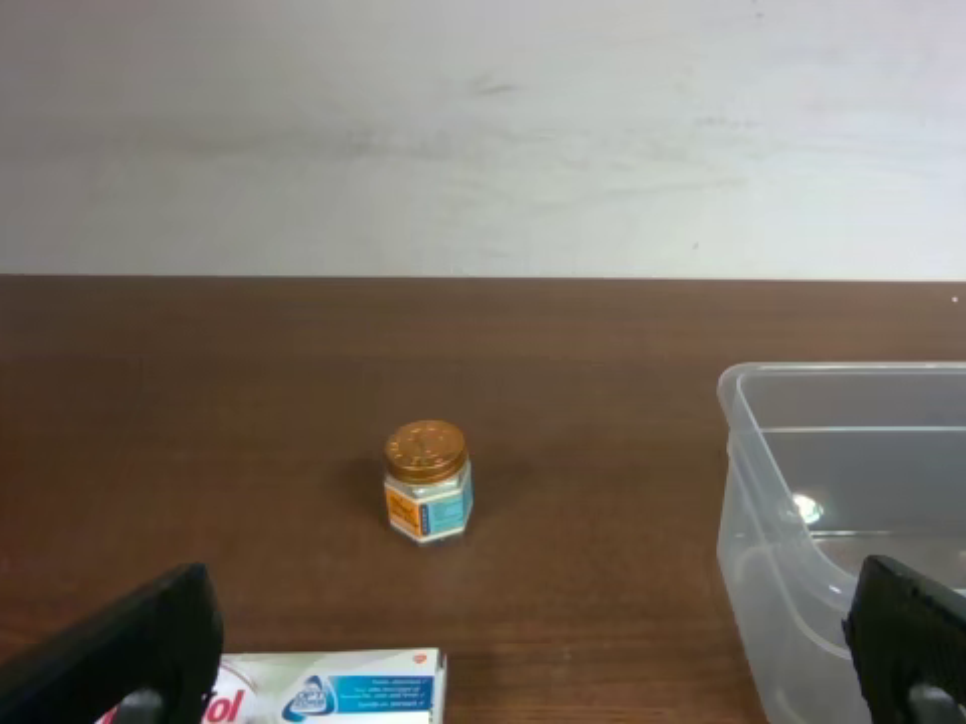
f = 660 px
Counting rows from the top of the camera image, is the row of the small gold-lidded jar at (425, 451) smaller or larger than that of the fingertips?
smaller
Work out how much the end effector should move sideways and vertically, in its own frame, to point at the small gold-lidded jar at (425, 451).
left by 0.058 m, down by 0.110 m
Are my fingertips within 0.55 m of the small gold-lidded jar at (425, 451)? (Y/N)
Y
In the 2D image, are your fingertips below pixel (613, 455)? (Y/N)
Y
